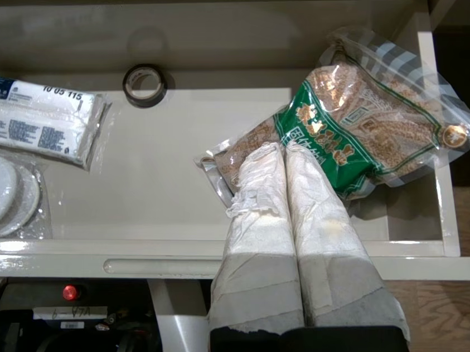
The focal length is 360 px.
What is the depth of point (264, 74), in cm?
53.4
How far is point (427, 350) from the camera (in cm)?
82.1
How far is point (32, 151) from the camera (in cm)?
49.3
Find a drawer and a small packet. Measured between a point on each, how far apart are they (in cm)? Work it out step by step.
Drawer: at (236, 43), depth ~ 46.7 cm
Small packet: at (23, 115), depth ~ 48.9 cm
Offset in the image plane ~ 30.9 cm
Depth offset = 48.9 - 46.7 = 2.2 cm
Distance = sqrt(offset in the image plane**2 + depth offset**2) = sqrt(30.9**2 + 2.2**2) = 31.0 cm
